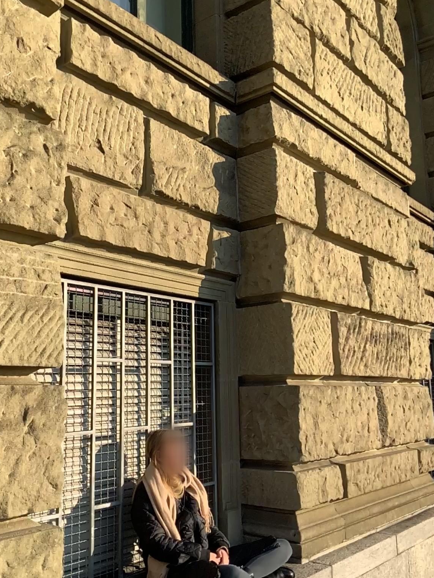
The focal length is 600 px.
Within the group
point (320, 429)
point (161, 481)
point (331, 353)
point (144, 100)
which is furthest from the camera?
point (331, 353)

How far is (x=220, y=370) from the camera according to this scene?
3801 millimetres

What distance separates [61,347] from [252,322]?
1685 millimetres

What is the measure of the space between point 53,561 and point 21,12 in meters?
2.06

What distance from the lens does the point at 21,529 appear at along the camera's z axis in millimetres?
1999

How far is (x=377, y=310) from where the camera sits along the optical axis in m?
4.58

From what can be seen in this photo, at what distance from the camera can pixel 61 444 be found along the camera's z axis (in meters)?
2.17

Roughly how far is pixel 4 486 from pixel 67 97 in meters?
1.77

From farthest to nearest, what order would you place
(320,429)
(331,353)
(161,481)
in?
(331,353) → (320,429) → (161,481)

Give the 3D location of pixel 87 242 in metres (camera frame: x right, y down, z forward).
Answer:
(-0.63, -0.23, 2.94)

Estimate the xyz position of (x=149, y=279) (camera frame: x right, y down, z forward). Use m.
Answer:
(-0.37, -0.05, 3.35)

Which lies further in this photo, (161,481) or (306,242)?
(306,242)

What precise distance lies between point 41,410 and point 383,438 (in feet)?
9.81

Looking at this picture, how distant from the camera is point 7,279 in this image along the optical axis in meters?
2.12

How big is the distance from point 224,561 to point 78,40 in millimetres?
2548

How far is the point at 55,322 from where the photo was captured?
2.25m

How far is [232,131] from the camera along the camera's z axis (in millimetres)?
4010

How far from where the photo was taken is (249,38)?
13.4ft

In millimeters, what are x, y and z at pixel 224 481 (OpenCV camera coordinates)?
(42, 1196, 3733)

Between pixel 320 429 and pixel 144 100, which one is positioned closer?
pixel 144 100

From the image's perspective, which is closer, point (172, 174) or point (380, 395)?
point (172, 174)

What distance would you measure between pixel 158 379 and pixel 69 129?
1488 mm

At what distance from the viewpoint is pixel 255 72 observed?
405cm
